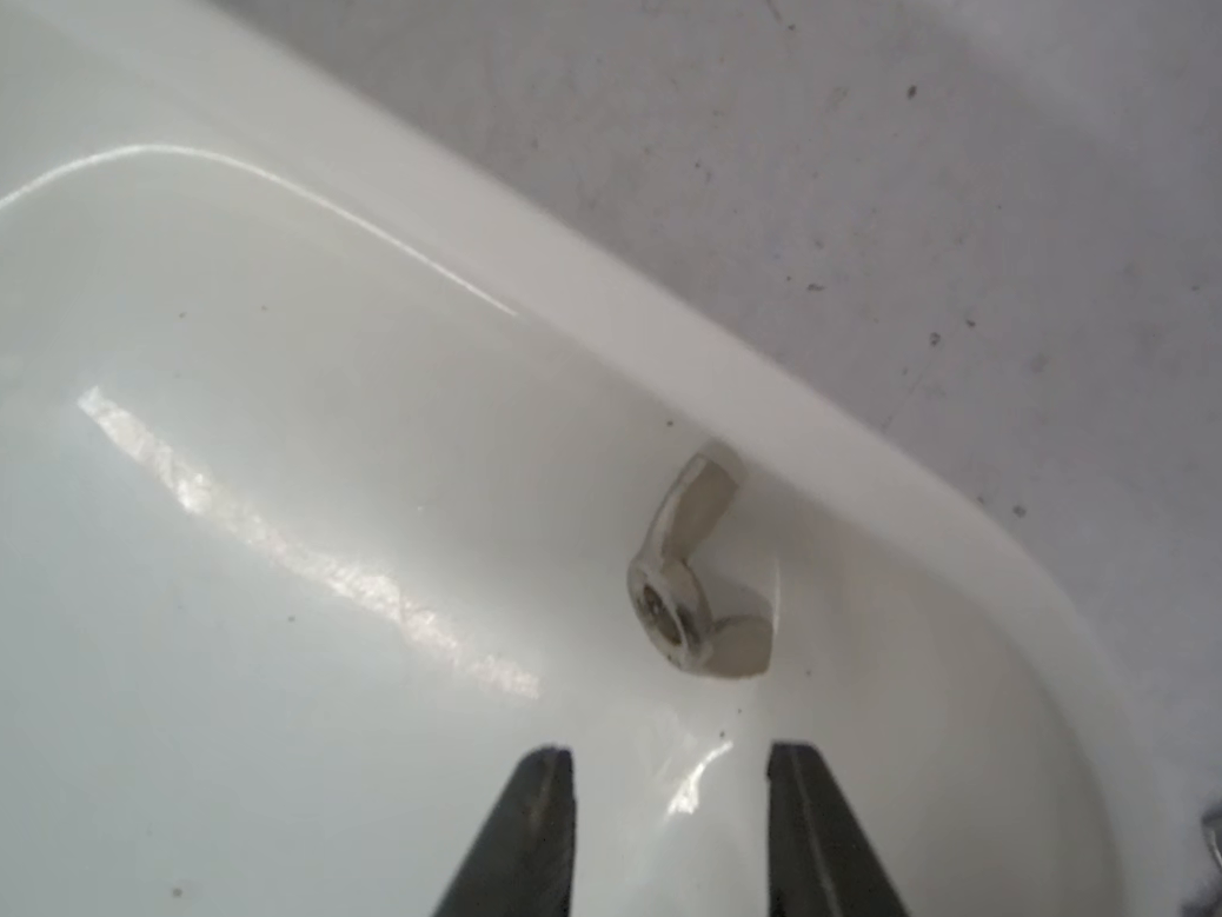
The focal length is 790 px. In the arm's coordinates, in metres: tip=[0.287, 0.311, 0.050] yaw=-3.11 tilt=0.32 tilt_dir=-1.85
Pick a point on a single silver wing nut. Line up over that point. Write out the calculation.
Single silver wing nut: at (666, 604)
Going straight down, the gripper lands at: (663, 650)
Offset right in the picture ≈ 0.001 m
Offset up in the picture ≈ 0.007 m
Picture right, in the arm's axes = (cos(yaw), sin(yaw)) = (cos(-3.11), sin(-3.11)) = (-1.000, -0.032)
Picture up, in the arm's axes = (-sin(yaw), cos(yaw)) = (0.032, -1.000)
Move = offset right * picture right + offset up * picture up = 0.001 * (-1.000, -0.032) + 0.007 * (0.032, -1.000) = (-0.001, -0.007) m
Target = tip + move = (0.287, 0.311) + (-0.001, -0.007) = (0.286, 0.304) m
Distance to move = sqrt((-0.001)^2 + (-0.007)^2) = 0.007 m
Lined up already (within 0.02 m)? 0.007 < 0.02, so yes
